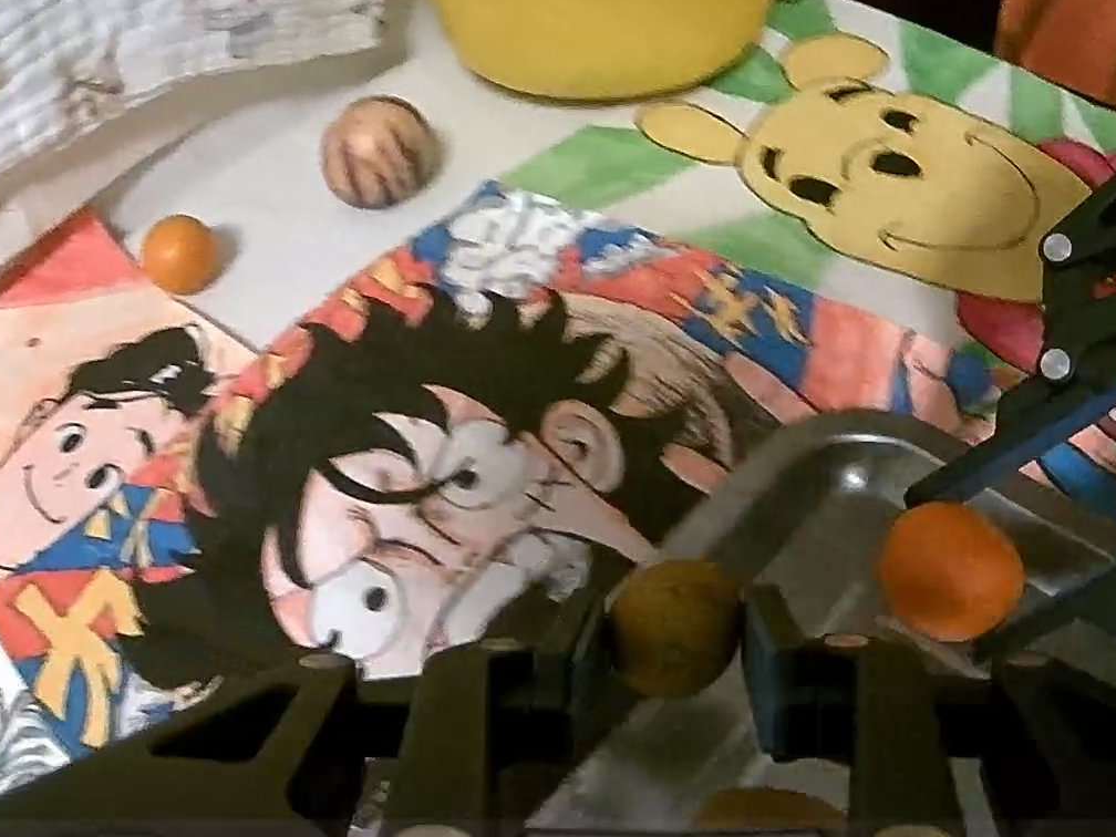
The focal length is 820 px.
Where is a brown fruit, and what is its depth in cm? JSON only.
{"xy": [674, 624], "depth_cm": 14.9}
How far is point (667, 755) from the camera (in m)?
0.182
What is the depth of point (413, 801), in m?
0.068
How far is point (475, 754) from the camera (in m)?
0.078
